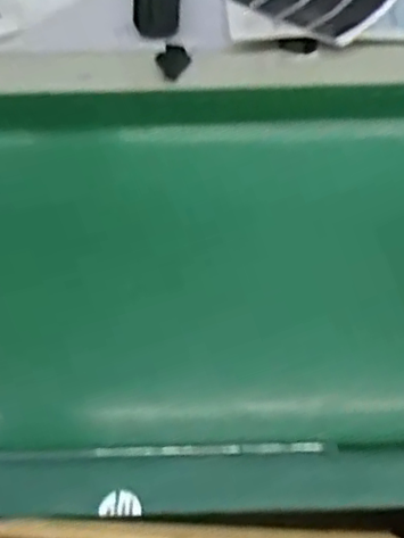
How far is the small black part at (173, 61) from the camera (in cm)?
76.8
